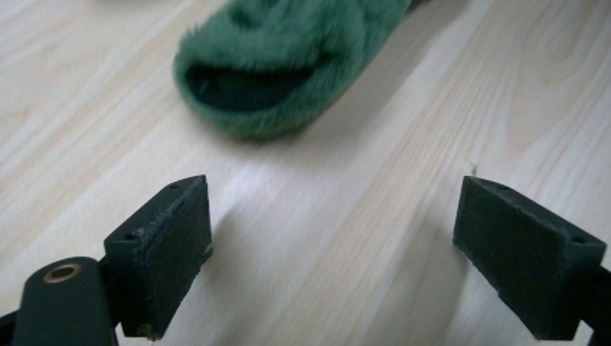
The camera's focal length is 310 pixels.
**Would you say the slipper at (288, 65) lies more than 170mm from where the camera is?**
No.

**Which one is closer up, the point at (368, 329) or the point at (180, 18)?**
point at (368, 329)

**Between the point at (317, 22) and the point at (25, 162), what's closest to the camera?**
point at (317, 22)

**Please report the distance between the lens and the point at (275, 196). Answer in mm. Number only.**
112

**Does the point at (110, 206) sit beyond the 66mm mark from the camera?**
Yes.

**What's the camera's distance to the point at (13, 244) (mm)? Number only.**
107

